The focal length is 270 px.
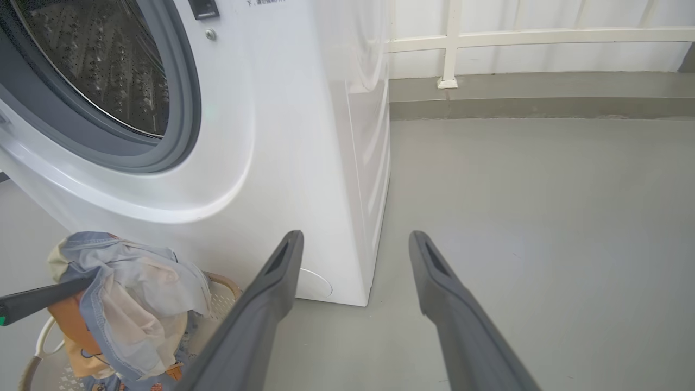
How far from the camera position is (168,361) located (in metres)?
0.287

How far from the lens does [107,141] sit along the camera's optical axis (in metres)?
0.356

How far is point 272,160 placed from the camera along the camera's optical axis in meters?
0.259

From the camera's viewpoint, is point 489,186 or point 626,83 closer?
point 489,186

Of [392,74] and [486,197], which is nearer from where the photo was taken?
[486,197]

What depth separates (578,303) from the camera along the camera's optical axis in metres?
0.406

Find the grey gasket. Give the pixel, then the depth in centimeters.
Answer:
(184,124), 27.2 centimeters

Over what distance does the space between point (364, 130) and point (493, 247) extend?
0.360 meters

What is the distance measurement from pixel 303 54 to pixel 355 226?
18.9cm

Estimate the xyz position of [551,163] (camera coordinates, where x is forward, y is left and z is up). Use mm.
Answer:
(670, -525, 82)

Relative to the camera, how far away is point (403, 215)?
1.974ft

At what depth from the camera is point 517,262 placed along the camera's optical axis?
1.566ft

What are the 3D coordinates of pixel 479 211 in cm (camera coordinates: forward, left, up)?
(58.3, -29.2, -3.6)

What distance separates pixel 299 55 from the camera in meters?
0.188

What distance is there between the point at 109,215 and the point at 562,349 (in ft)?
2.273

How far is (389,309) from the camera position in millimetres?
445

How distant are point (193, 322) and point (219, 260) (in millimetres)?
92

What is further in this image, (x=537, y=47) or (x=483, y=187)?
(x=537, y=47)
